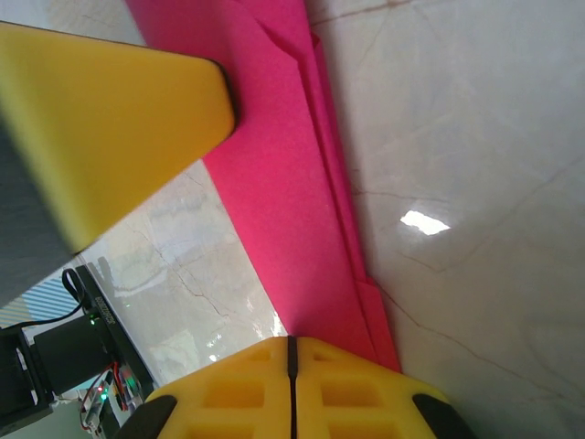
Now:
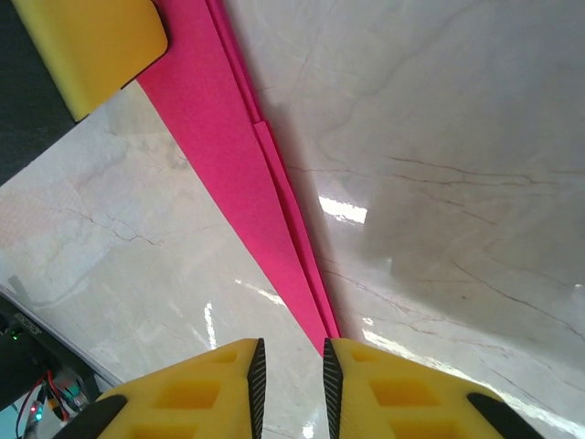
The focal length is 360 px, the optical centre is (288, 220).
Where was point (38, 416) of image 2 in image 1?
[104, 396]
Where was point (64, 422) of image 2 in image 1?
[124, 414]
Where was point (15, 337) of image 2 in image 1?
[92, 322]
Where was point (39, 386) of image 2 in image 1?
[107, 371]
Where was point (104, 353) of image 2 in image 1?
[162, 374]
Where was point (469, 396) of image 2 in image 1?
on the gripper
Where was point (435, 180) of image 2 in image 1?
out of view
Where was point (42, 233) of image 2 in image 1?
[119, 243]
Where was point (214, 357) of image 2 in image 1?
on the gripper
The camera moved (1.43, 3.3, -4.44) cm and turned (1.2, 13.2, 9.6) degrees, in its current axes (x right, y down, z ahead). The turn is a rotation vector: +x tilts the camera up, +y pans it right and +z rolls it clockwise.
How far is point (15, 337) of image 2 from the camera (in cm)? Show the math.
In image 1: (92, 322)
Lens distortion: small
Corrected for the turn = (92, 322) rotated by (-1.2, -13.2, -9.6) degrees = (-9, 393)
Disparity in y = 393 - 337 = 56 px
Pixels from centre = 393 - 220 = 173 px
Depth = (focal length * move down - pixels from centre * move ahead) / disparity = (360 * 3.3 - 173 * (-4.44)) / 56 = (1188 - (-768.12)) / 56 = 1956.12 / 56 = 34.9 cm
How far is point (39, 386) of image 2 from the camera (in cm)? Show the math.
In image 1: (107, 371)
Lens distortion: small
Corrected for the turn = (107, 371) rotated by (-1.2, -13.2, -9.6) degrees = (20, 445)
Disparity in y = 445 - 386 = 59 px
Pixels from centre = 445 - 220 = 225 px
Depth = (focal length * move down - pixels from centre * move ahead) / disparity = (360 * 3.3 - 225 * (-4.44)) / 59 = (1188 - (-999)) / 59 = 2187 / 59 = 37.1 cm
